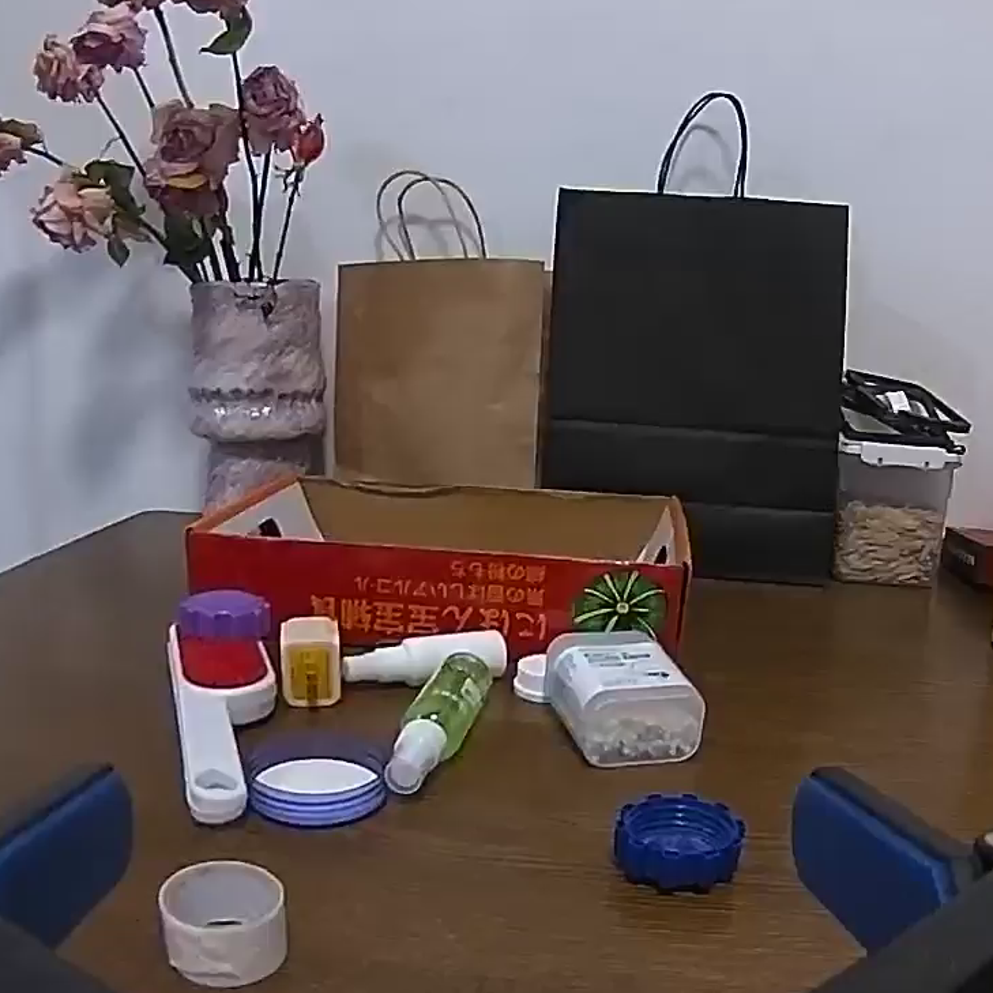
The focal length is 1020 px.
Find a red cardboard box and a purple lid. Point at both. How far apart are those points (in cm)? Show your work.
Red cardboard box: pixel (398, 563), depth ~ 62.7 cm
Purple lid: pixel (209, 612), depth ~ 56.6 cm
Gap across the image ~ 10.8 cm
Depth gap = 62.7 - 56.6 = 6.1 cm
Straight-line distance = sqrt(gap across the image**2 + depth gap**2) = sqrt(10.8**2 + 6.1**2) = 12.4 cm
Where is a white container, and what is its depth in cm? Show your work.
Pixel: (617, 692)
Edge pixels: (548, 699), (702, 699)
Size in pixels = 702 - 548 = 154 px
Actual size ~ 8.0 cm
Depth = focal length * actual size / size in pixels = 1020 * 8.0 / 154 = 53.0 cm
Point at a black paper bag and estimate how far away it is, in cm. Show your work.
Pixel: (694, 323)
Edge pixels: (549, 326), (843, 342)
Size in pixels = sqrt((843 - 549)**2 + (342 - 326)**2) = 294 px
Actual size ~ 24.7 cm
Depth = focal length * actual size / size in pixels = 1020 * 24.7 / 294 = 85.7 cm
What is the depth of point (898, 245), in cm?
85.9
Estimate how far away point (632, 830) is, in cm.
39.5
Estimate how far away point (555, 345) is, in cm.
84.2
